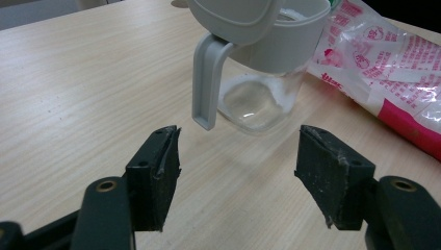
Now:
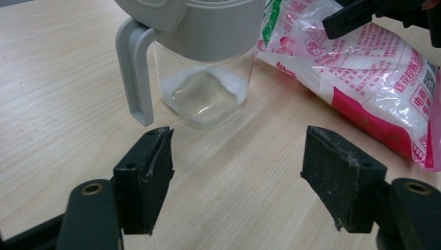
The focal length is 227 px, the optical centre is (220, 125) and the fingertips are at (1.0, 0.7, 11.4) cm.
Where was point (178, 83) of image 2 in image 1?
[227, 90]
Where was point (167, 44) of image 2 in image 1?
[234, 56]
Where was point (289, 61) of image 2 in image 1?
[337, 73]
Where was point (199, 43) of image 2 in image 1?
[267, 56]
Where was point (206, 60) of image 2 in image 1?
[270, 72]
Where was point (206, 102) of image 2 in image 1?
[255, 109]
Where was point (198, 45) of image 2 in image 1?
[265, 58]
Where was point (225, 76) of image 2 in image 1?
[275, 85]
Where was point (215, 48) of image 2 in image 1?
[281, 60]
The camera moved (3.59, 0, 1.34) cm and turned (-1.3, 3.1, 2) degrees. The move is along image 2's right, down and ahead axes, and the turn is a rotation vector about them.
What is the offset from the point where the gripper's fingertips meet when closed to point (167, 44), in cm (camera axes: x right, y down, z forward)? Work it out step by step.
Same point in image 1: (234, 56)
Lens distortion: small
Corrected for the turn = (234, 56) rotated by (1.3, -3.1, -2) degrees = (219, 50)
Shift in x = 219 - 167 = 52 px
Pixels from centre = 219 - 220 = -1 px
Depth = (focal length · move right - pixels from centre · move ahead) / shift = (227 · 3.59 - (-1) · 1.34) / 52 = (814.93 - (-1.34)) / 52 = 816.27 / 52 = 15.7 cm
Right of the camera = (x - centre x) · depth / focal length = (167 - 220) · 15.7 / 227 = -3.7 cm
Down from the camera = (y - centre y) · depth / focal length = (44 - 125) · 15.7 / 227 = -5.6 cm
Offset = (right, down, depth) - fingertips = (-3.7, -5.6, 15.7) - (1.0, 0.7, 11.4) = (-4.7, -6.3, 4.3) cm
Between the fingers? no
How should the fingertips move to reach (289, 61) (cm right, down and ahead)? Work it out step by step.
Same point in image 1: (337, 73)
Lens distortion: small
Corrected for the turn = (337, 73) rotated by (1.3, -3.1, -2) degrees = (321, 65)
Shift in x = 321 - 289 = 32 px
Pixels from centre = 321 - 220 = 101 px
Depth = (focal length · move right - pixels from centre · move ahead) / shift = (227 · 3.59 - 101 · 1.34) / 32 = (814.93 - 135.34) / 32 = 679.59 / 32 = 21.2 cm
Right of the camera = (x - centre x) · depth / focal length = (289 - 220) · 21.2 / 227 = 6.4 cm
Down from the camera = (y - centre y) · depth / focal length = (61 - 125) · 21.2 / 227 = -6.0 cm
Offset = (right, down, depth) - fingertips = (6.4, -6.0, 21.2) - (1.0, 0.7, 11.4) = (5.4, -6.7, 9.8) cm
Between the fingers? no
